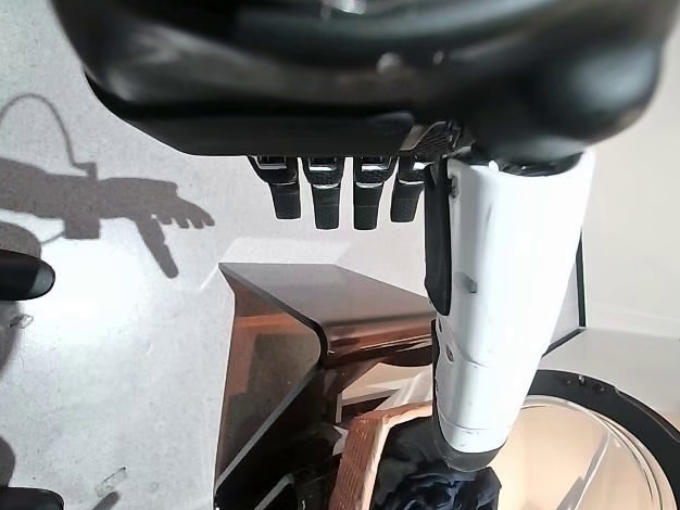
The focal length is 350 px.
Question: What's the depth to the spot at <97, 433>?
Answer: Estimated at 558 mm.

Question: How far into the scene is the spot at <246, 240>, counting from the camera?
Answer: That's 693 mm.

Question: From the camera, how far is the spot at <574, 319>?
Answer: Looks like 1459 mm.

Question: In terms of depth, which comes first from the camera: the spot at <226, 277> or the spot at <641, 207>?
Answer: The spot at <226, 277>, by the look of it.

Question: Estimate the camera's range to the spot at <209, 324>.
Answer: Close to 653 mm.

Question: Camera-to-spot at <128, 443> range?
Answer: Roughly 583 mm.

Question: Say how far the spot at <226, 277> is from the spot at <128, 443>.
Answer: Somewhere around 305 mm.

